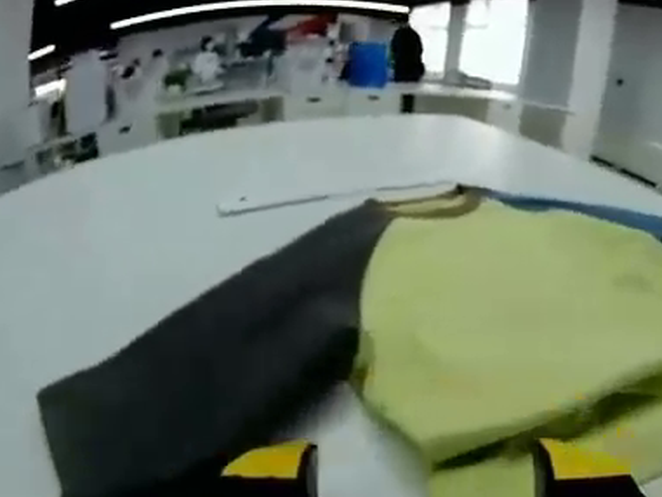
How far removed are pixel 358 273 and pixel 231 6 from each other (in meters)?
6.186

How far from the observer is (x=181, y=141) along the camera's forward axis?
80.7 cm

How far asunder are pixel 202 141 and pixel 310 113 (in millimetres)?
1587

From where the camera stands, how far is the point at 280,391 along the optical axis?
0.168 meters

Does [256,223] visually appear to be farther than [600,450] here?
Yes

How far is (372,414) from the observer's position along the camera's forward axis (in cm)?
16.1

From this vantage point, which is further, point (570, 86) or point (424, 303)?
point (570, 86)

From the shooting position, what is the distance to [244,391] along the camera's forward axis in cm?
17.1

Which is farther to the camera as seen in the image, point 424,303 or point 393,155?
point 393,155

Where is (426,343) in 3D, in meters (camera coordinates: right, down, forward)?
(0.054, 0.054, 0.201)

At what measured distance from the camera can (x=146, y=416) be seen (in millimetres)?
160

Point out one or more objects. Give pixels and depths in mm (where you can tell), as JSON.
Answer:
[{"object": "white round table", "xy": [46, 282]}, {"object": "thin pale strip", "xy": [296, 200], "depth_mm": 406}, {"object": "standing person", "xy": [405, 51]}]

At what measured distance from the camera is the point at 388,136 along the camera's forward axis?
27.84 inches

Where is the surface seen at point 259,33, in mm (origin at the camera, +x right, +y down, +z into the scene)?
(-1323, -3375, 5094)

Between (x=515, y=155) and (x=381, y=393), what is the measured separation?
59.9cm

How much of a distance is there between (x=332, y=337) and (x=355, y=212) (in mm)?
186

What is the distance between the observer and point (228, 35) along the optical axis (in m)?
5.012

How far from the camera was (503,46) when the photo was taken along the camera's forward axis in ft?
14.083
